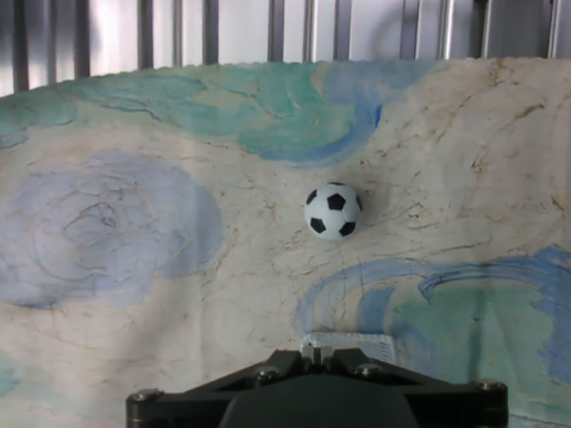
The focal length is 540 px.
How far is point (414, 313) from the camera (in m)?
0.342
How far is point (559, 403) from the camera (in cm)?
34.8
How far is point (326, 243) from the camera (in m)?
0.337
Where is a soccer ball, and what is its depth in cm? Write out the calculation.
Location: (332, 202)
Endpoints: (323, 238), (341, 184)
Size in pixels = √((341 − 323)² + (238 − 184)²) = 57 px
Real size ≈ 3.3 cm
Depth = focal length × real size / size in pixels = 540 × 3.3 / 57 = 31.3 cm
